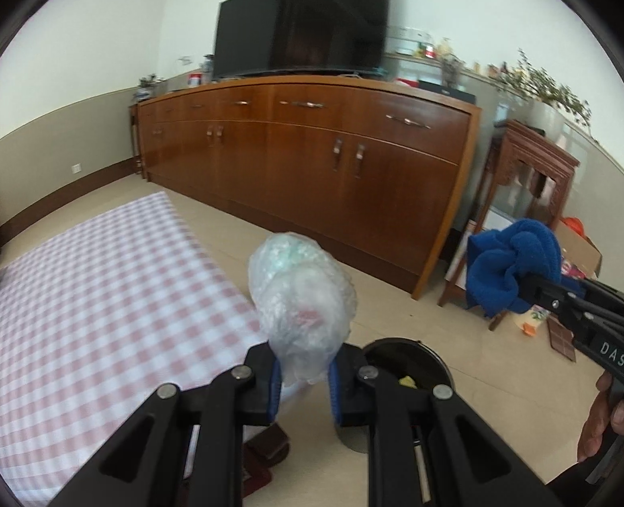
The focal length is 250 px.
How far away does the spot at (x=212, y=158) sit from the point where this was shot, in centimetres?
122.8 centimetres from the camera.
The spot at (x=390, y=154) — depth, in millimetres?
Approximately 754 millimetres.
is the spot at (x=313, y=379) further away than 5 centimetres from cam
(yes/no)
yes
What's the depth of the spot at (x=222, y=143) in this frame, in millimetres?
It's roughly 1138 millimetres from the lens.
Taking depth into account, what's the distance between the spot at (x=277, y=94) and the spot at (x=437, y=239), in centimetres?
It's about 84.1 centimetres.
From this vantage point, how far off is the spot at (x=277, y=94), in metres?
Approximately 0.853 metres.
